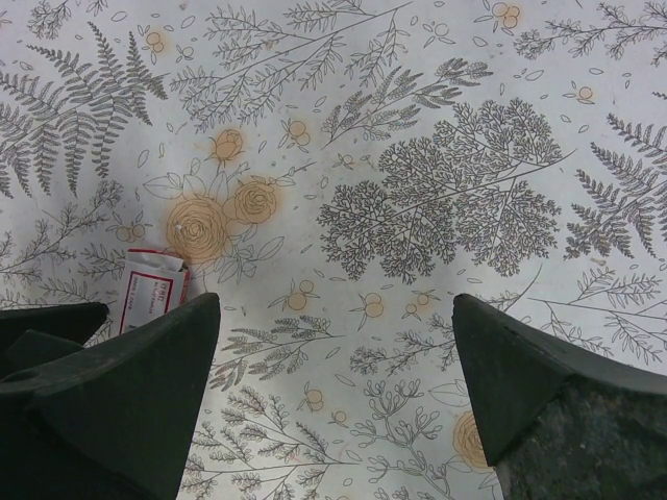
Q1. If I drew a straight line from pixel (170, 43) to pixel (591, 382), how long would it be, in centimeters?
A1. 28 centimeters.

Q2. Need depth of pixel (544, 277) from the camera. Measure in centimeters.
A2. 24 centimeters.

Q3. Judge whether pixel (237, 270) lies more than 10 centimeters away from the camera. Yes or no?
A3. Yes.

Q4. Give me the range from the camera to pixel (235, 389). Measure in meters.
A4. 0.25 meters.

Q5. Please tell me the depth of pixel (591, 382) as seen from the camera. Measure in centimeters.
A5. 7 centimeters.

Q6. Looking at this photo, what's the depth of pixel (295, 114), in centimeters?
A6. 25 centimeters.

